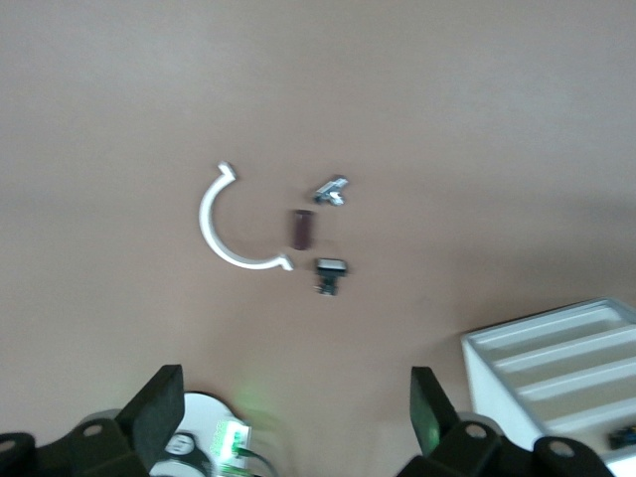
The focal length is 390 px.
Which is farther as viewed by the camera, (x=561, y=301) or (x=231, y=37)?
(x=561, y=301)

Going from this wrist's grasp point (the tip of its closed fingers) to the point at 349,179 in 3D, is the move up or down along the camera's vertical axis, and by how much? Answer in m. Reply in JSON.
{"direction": "up", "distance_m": 0.163}

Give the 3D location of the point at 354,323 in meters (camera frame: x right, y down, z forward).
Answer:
(0.060, 0.146, 0.700)

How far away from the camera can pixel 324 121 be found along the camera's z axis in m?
0.584

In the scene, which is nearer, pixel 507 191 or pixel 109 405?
pixel 507 191

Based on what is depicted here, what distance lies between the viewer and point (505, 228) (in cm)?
65.5

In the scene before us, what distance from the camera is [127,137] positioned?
57.8 cm

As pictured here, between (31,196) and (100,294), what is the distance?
0.189 metres

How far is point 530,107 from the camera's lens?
59.2cm

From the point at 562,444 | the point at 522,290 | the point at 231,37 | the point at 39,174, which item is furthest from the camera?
the point at 522,290

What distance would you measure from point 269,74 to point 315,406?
606mm

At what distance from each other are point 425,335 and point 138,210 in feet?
1.792

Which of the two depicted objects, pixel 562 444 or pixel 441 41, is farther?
pixel 441 41

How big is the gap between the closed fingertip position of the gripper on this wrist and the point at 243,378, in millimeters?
610

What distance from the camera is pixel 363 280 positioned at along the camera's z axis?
2.208ft

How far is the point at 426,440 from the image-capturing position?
4.99 inches

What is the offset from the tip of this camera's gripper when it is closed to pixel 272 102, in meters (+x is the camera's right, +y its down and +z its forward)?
(-0.062, -0.271, 0.408)

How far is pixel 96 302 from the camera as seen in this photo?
0.663 m

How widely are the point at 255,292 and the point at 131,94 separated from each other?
1.188 feet

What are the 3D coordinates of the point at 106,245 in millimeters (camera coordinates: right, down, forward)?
(-353, 5, 631)

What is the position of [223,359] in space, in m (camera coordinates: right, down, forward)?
(-0.181, 0.215, 0.711)

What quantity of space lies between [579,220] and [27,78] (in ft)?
2.931

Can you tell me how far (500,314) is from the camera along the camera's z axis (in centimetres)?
71.0

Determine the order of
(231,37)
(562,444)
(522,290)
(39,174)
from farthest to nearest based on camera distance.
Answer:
(522,290)
(39,174)
(231,37)
(562,444)

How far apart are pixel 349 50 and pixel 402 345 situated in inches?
20.13

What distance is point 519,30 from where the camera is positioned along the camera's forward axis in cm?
55.5

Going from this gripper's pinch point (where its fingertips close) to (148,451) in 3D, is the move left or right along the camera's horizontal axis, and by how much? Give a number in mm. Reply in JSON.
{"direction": "left", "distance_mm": 45}
